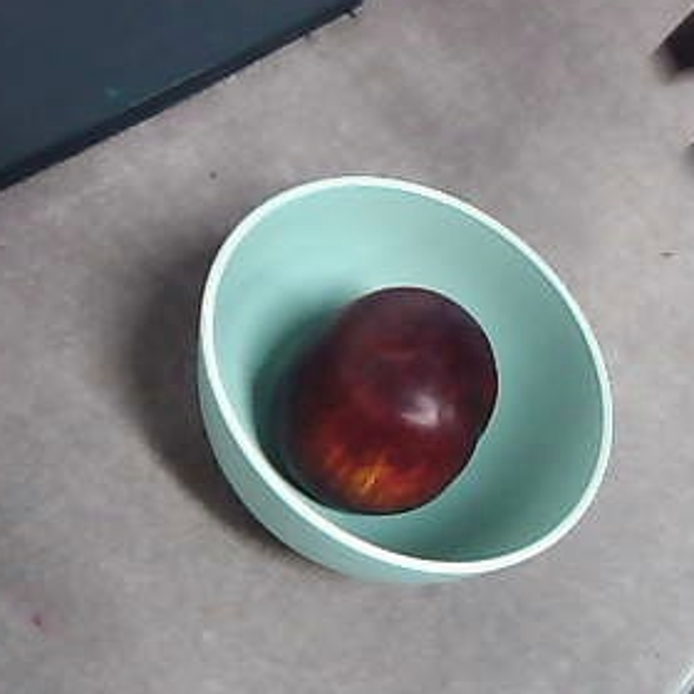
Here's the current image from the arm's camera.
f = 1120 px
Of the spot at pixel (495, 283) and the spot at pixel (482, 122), the spot at pixel (482, 122) is lower.
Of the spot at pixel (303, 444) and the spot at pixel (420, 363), the spot at pixel (420, 363) is higher.
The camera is twenty-nine centimetres above the table.
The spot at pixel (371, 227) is four centimetres above the table.
